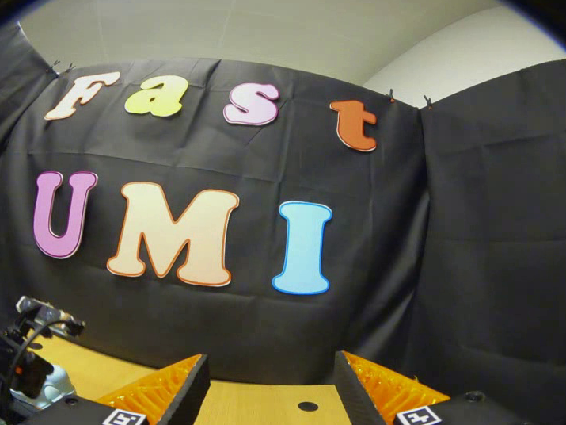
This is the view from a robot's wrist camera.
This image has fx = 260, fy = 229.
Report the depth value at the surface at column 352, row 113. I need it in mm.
It's about 936mm away.
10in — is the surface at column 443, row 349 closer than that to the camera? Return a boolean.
False
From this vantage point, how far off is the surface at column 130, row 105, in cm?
72.9cm from the camera.
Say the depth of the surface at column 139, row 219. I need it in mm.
I'd estimate 629mm.
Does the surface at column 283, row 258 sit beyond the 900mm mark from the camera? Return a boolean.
False
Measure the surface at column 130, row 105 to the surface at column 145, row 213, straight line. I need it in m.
~0.502m
